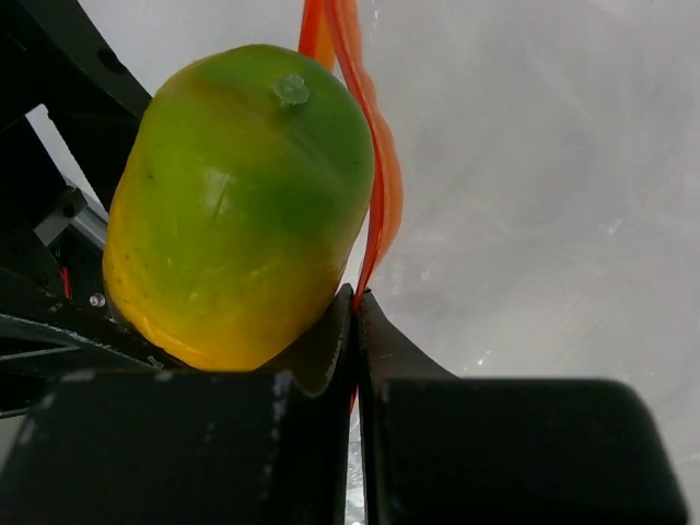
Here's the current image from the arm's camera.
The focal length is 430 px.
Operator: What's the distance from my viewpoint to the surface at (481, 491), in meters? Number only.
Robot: 0.036
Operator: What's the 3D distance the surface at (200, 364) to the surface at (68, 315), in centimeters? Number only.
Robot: 3.7
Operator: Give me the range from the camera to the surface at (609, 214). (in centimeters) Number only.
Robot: 27.9
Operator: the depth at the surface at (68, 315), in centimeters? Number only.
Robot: 11.3
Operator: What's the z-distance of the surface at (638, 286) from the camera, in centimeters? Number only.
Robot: 27.7
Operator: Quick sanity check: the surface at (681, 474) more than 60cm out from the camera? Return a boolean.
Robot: false
